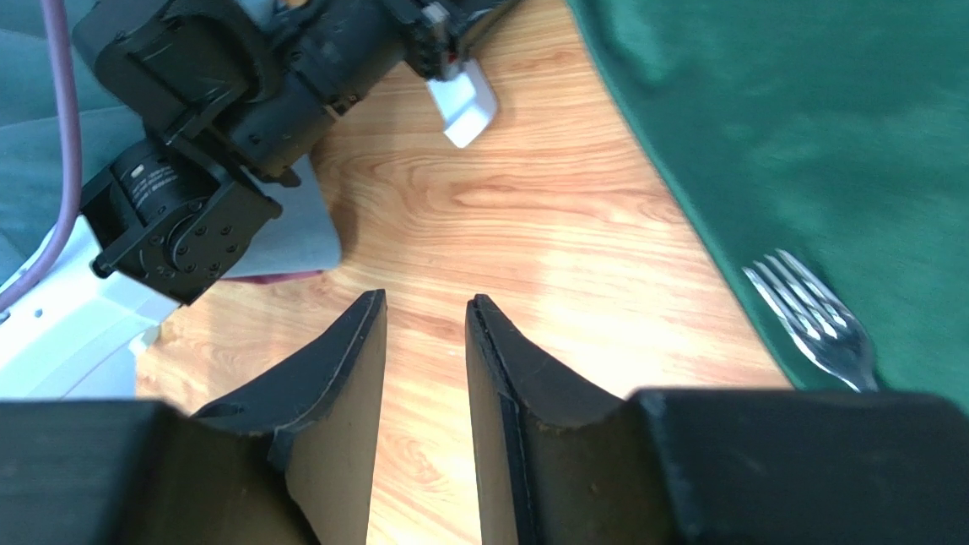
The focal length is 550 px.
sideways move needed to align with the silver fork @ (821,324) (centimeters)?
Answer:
Right by 17 centimeters.
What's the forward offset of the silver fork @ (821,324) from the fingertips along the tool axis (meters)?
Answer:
About 0.04 meters.
